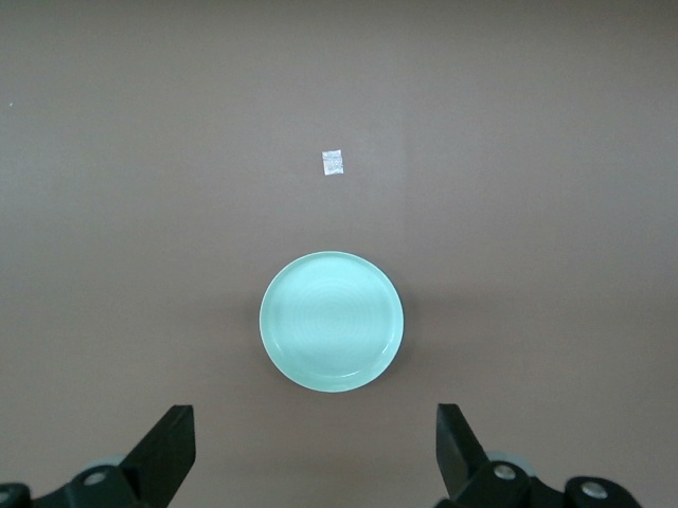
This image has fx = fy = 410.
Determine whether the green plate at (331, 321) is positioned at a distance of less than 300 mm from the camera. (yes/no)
no

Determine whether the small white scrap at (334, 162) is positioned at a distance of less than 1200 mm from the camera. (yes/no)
yes

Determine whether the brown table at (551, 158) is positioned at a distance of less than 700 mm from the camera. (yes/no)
yes

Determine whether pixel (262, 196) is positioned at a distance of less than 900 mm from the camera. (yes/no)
yes

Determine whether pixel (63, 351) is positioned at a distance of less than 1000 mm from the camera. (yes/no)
yes

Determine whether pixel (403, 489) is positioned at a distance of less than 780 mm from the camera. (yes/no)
yes

